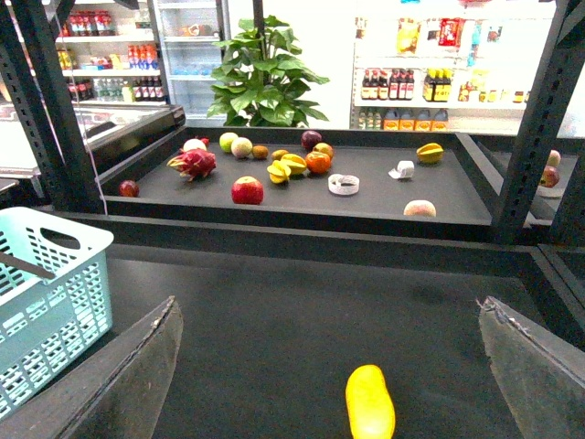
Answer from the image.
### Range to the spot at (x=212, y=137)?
about 163.5 cm

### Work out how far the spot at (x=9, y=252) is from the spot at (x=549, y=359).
about 88.6 cm

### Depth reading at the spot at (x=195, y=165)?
about 124.0 cm

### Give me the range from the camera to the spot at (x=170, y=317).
about 9.1 cm

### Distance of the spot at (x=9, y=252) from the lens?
about 71.2 cm

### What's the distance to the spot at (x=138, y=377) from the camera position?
about 7.8 cm

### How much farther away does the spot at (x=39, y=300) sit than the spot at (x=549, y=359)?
about 43.4 cm

